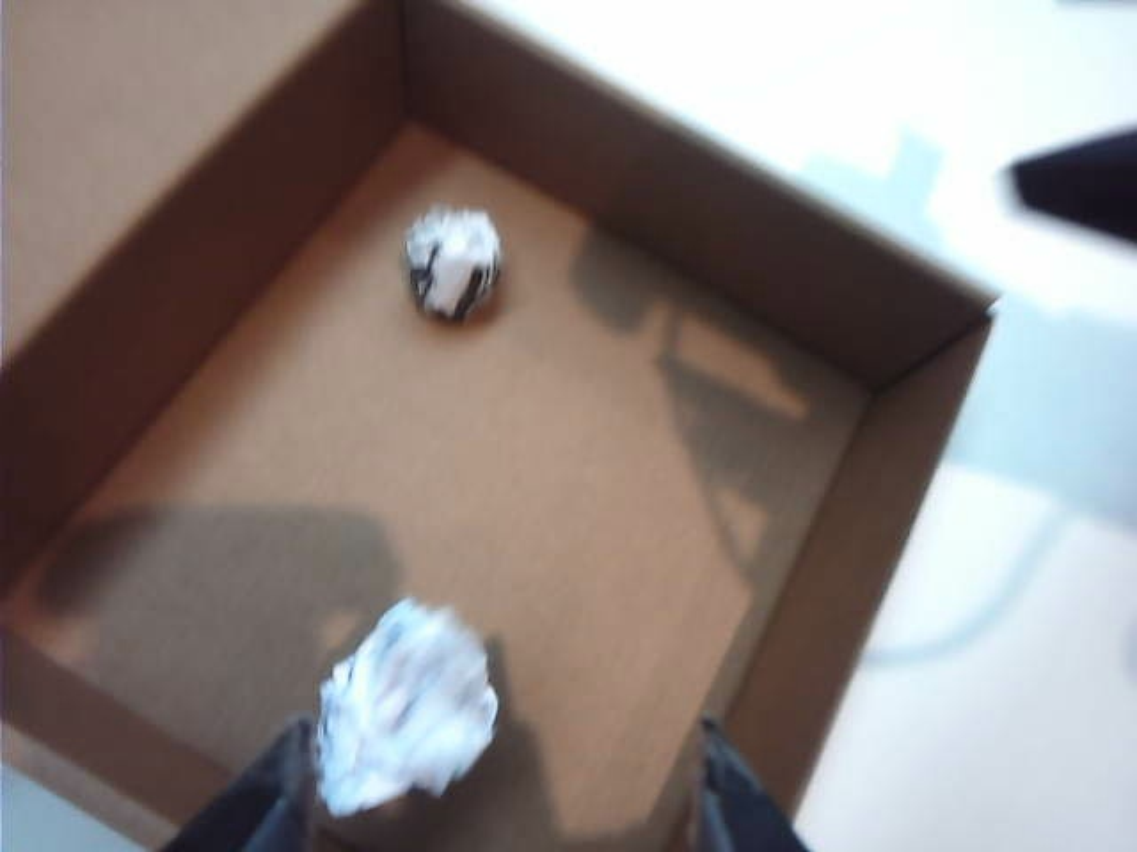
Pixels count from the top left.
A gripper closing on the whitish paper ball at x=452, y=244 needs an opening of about 1.1 inches.
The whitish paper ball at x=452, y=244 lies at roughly 9.3 inches from the camera.
